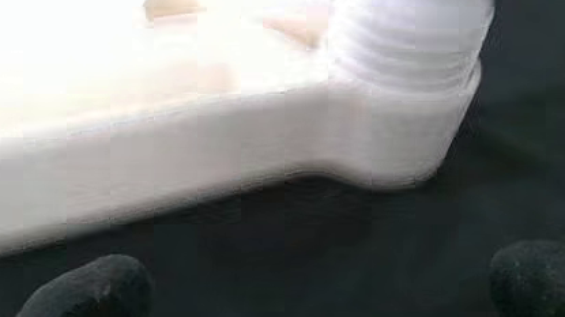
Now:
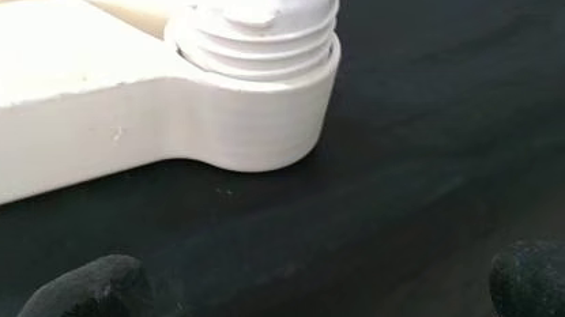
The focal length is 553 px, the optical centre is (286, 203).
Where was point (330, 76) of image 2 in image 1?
[468, 96]
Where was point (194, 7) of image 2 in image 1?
[347, 24]
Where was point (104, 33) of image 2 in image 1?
[265, 44]
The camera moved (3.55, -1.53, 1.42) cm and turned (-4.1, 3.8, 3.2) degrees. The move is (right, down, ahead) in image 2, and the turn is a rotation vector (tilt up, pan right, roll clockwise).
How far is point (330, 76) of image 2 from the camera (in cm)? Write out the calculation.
Same point in image 1: (468, 96)
Lens distortion: small
With the camera's turn undone = (468, 96) rotated by (4.1, -3.8, -3.2) degrees = (424, 48)
Disparity in x = 424 − 330 = 94 px
Pixels from centre = 424 − 286 = 138 px
Depth = (focal length × move right − pixels from centre × move ahead) / disparity = (553 × 3.55 − 138 × 1.42) / 94 = (1963.15 − 195.96) / 94 = 1767.19 / 94 = 18.8 cm
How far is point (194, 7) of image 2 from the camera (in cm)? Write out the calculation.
Same point in image 1: (347, 24)
Lens distortion: small
With the camera's turn undone = (347, 24) rotated by (4.1, -3.8, -3.2) degrees = (300, -22)
Disparity in x = 300 − 194 = 106 px
Pixels from centre = 300 − 286 = 14 px
Depth = (focal length × move right − pixels from centre × move ahead) / disparity = (553 × 3.55 − 14 × 1.42) / 106 = (1963.15 − 19.88) / 106 = 1943.27 / 106 = 18.3 cm
